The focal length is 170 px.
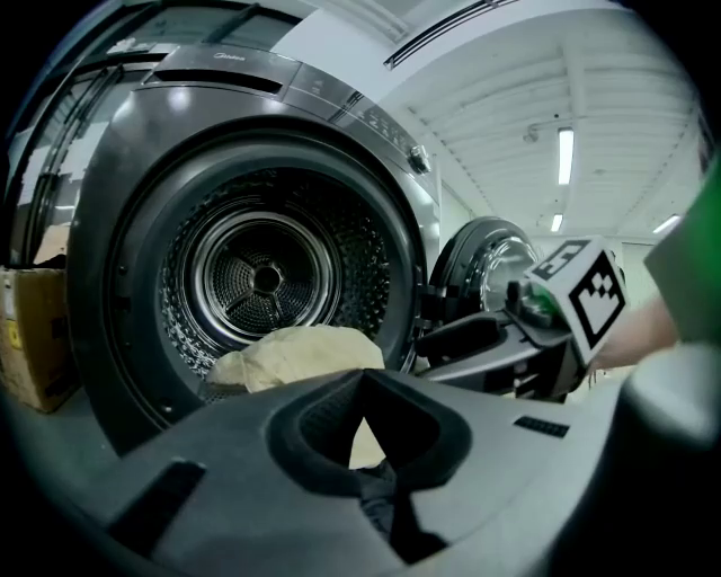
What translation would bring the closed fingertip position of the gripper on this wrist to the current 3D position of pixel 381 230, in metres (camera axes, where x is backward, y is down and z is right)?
(-0.187, -0.155, 0.028)

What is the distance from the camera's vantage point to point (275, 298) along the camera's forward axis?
599mm

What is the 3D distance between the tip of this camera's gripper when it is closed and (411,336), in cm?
24.6

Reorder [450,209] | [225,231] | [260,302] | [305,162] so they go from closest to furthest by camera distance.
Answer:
[305,162]
[225,231]
[260,302]
[450,209]

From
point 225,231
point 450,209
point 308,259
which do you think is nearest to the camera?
point 225,231

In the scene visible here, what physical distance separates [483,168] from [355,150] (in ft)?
11.332

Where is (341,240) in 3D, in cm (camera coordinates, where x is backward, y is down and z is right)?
(-63.3, -17.7, -7.5)

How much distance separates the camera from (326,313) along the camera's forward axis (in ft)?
2.273

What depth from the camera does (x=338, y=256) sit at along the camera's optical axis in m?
0.668

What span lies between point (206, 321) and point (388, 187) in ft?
2.083

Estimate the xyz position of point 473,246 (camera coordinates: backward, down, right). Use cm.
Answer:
(-30.7, -8.3, 23.0)

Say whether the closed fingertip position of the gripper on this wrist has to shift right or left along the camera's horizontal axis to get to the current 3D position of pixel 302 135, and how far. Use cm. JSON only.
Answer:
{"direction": "left", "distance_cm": 8.2}

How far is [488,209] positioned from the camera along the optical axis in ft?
11.314

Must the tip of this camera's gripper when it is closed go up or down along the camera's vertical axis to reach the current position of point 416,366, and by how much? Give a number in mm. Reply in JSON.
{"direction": "down", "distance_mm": 116}

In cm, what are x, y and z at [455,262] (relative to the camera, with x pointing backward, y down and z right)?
(-30.4, -4.8, 18.3)

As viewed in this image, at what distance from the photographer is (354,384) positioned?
0.307 ft

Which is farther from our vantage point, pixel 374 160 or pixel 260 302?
pixel 260 302

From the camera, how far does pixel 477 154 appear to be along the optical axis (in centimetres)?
194.7

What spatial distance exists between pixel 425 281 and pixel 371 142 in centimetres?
26.9

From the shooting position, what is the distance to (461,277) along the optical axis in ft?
0.985

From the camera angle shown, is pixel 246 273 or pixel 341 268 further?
pixel 341 268

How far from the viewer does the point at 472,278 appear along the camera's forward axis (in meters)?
0.296

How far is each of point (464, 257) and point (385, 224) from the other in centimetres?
17.1

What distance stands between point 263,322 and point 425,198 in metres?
0.644

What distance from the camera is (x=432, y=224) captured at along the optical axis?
0.346m

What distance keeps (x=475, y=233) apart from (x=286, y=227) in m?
0.608

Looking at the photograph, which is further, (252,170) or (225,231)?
(225,231)
